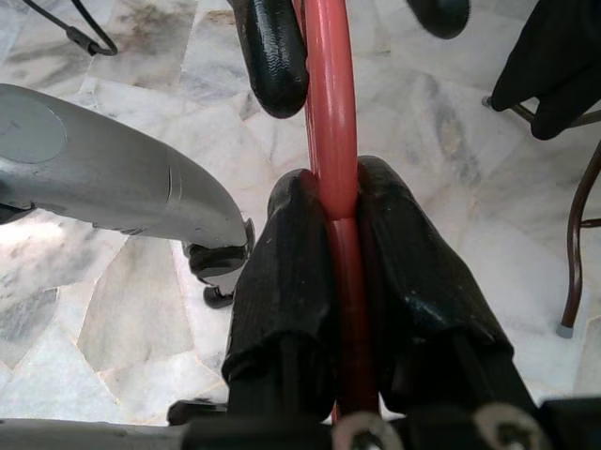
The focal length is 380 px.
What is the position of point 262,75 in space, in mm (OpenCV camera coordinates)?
(-8, -31, 81)

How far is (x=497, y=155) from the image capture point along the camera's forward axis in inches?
34.78

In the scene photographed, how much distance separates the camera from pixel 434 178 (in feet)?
2.85

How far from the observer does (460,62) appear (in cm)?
100.0

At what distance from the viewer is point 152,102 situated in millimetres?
969

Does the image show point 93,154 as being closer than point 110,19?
Yes

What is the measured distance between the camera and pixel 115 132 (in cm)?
27.6

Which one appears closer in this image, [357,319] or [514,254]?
[357,319]

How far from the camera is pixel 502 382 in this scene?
0.216 ft

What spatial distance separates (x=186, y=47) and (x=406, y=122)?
62.7 centimetres

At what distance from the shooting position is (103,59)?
1049 millimetres

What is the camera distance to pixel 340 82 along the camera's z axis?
72 millimetres

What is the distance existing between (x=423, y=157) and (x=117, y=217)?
74.7cm

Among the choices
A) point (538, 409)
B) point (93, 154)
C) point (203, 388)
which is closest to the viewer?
point (538, 409)

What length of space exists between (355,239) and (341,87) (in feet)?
0.10

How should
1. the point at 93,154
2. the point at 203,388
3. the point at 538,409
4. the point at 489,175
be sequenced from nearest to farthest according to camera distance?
the point at 538,409 < the point at 93,154 < the point at 203,388 < the point at 489,175

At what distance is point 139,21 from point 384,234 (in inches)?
51.65

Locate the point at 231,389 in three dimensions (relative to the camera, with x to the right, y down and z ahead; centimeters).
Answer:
(-1.3, 3.0, 6.8)

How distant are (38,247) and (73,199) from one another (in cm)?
75.9

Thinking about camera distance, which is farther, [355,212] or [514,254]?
[514,254]

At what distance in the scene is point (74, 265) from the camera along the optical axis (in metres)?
0.85

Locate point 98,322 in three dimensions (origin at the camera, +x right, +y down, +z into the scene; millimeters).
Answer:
(-428, 215, 800)

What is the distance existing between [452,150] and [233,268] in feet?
2.15
